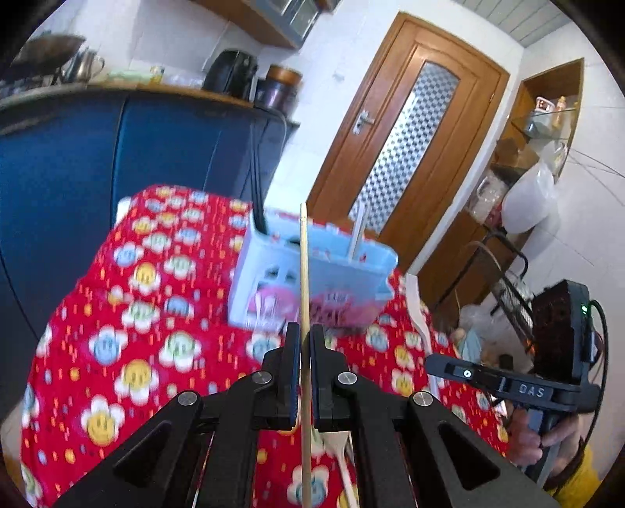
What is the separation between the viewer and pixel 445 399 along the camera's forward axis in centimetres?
25.8

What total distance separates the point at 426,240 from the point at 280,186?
1091 millimetres

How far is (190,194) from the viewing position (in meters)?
0.440

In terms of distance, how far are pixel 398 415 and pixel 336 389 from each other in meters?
0.023

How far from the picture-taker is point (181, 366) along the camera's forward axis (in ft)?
0.591

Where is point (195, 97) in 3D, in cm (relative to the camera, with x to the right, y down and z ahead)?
(-35.5, -53.8, 56.4)

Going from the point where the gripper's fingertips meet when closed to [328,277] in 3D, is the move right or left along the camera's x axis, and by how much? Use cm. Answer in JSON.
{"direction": "right", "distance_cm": 2.1}

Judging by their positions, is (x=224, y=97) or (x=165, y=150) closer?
(x=165, y=150)

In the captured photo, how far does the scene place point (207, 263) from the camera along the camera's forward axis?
11.95 inches

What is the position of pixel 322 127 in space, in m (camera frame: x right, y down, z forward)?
(0.098, -0.920, 1.389)

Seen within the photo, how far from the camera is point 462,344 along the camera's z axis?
47.4cm

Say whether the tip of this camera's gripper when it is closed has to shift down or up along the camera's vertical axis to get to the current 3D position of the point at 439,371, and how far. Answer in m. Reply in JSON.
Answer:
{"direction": "down", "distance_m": 0.050}

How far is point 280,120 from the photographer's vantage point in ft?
3.943

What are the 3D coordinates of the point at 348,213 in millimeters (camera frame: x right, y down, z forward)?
(280, -372, 1604)

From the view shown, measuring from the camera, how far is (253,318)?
9.61 inches

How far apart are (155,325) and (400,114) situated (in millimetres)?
1622

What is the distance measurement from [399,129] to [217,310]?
1.523m

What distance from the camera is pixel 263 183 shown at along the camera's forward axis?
152.7 centimetres

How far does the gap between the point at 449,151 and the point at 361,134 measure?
0.587m

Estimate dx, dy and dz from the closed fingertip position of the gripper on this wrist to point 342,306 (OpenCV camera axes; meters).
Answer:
(0.039, 0.009, 0.133)

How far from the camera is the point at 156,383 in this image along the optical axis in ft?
0.512

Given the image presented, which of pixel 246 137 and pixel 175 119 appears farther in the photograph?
pixel 246 137

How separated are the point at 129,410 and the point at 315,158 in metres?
1.621

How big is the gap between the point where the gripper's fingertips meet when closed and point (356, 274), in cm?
12.2

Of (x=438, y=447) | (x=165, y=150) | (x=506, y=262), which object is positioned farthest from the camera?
(x=506, y=262)

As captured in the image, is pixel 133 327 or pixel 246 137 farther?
pixel 246 137

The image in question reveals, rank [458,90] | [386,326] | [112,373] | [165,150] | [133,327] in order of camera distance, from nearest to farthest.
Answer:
[112,373] < [133,327] < [386,326] < [165,150] < [458,90]
